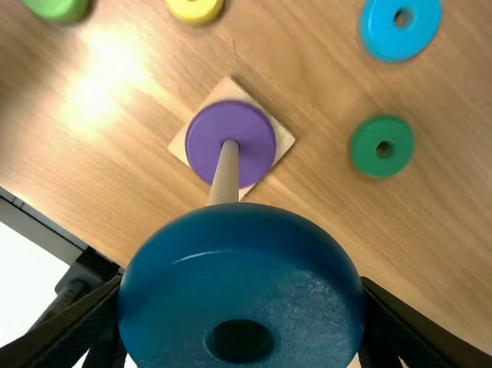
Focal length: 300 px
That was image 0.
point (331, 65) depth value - 265 mm
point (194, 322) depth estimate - 74 mm
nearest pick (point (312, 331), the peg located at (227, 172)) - point (312, 331)
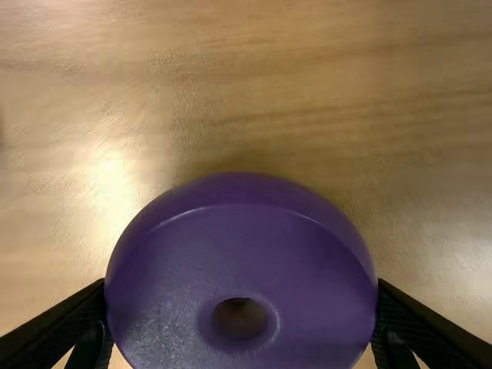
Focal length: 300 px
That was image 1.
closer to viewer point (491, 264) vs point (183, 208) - point (183, 208)
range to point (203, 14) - 90 mm
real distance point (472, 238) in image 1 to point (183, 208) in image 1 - 108 mm
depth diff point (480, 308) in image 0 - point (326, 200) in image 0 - 50 mm
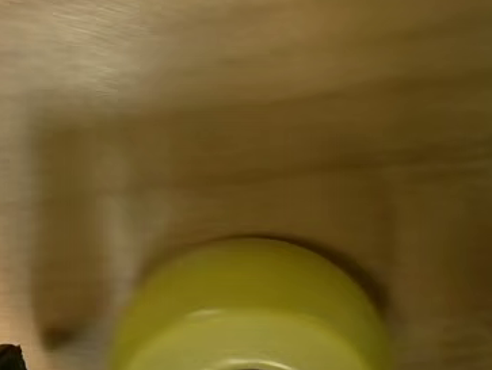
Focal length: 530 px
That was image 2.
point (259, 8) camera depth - 78 mm
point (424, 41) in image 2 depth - 79 mm
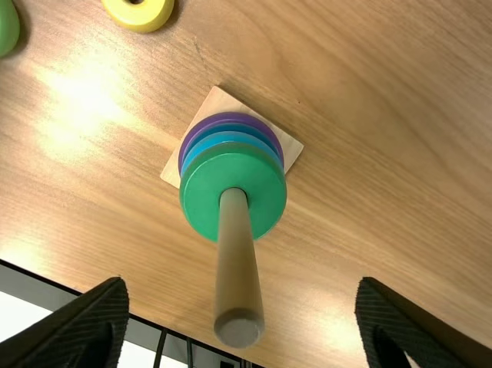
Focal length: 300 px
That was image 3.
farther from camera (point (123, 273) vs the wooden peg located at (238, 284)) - point (123, 273)
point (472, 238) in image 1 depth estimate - 110 mm
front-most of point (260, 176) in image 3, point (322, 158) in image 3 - point (260, 176) in image 3
